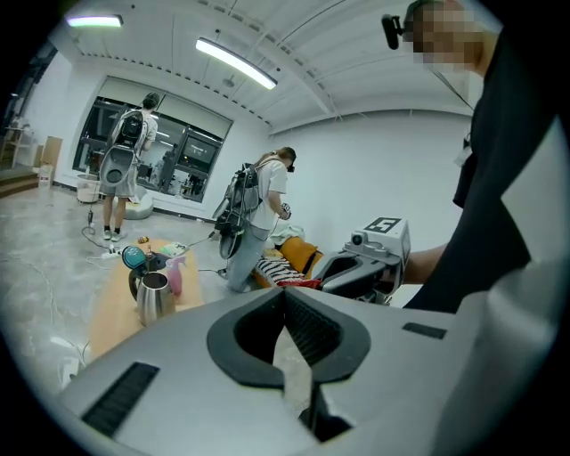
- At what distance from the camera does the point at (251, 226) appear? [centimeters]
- The camera is 119.9 centimeters from the point at (251, 226).
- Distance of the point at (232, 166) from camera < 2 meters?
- no
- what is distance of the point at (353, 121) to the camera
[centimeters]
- Close to 162.7 centimeters.
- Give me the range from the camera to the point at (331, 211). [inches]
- Somewhere near 67.6 inches.
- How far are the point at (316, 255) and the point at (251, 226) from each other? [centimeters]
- Roughly 85.0 centimeters in a straight line.
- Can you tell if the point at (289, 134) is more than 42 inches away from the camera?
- yes
